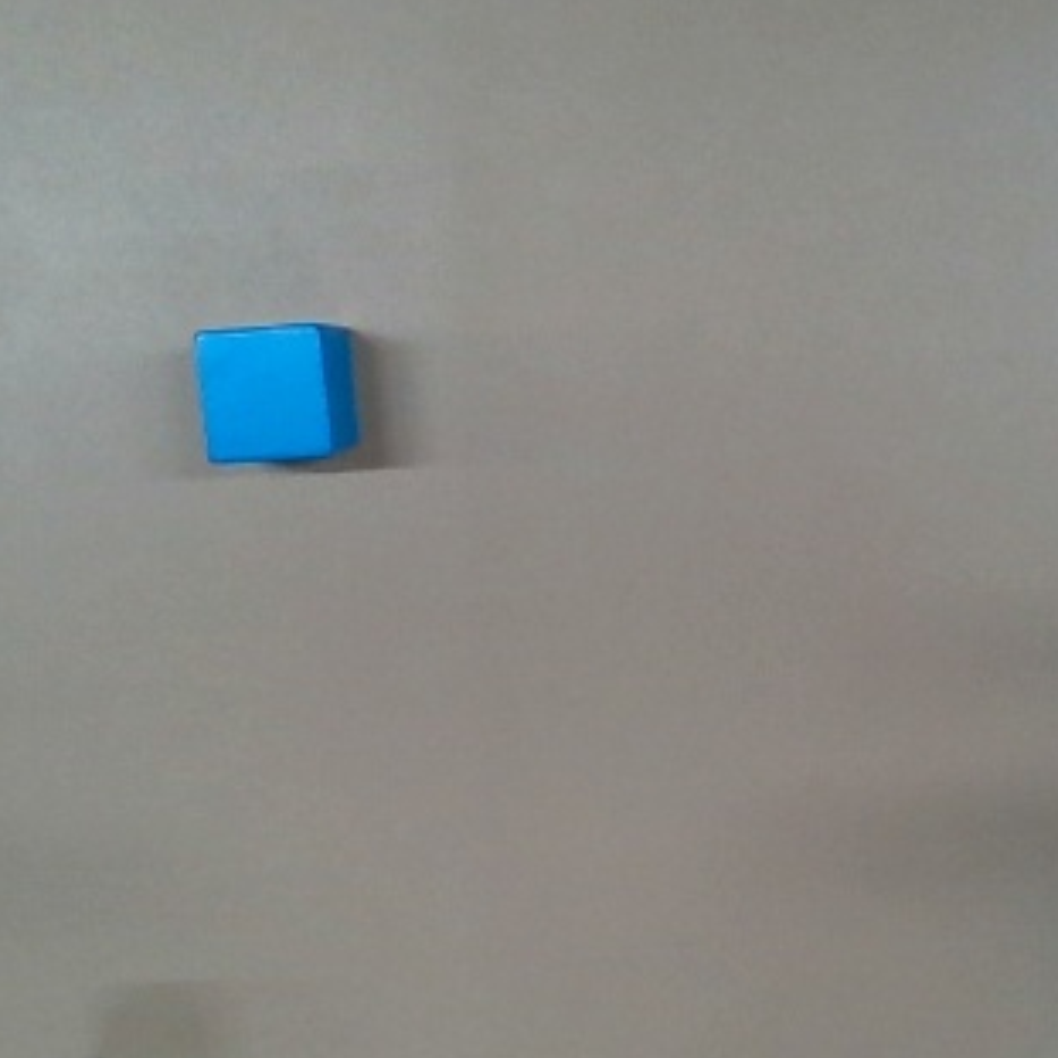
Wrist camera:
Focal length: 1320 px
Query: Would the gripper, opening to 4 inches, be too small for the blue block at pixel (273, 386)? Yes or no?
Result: No
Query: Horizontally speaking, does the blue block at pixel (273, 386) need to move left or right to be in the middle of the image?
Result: Right
